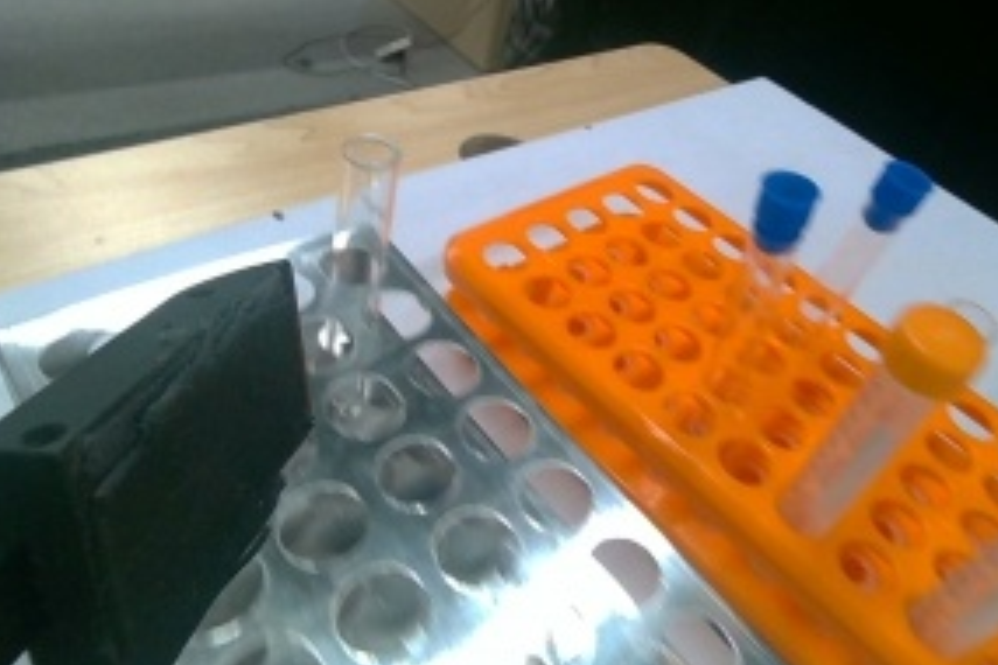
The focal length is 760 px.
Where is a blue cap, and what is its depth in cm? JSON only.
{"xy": [786, 194], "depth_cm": 20.4}
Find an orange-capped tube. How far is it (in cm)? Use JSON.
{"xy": [936, 341], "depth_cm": 16.9}
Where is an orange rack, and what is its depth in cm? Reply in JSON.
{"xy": [590, 278], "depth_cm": 29.3}
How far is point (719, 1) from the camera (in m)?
1.352
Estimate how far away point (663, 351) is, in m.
0.265
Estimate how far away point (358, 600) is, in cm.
15.2
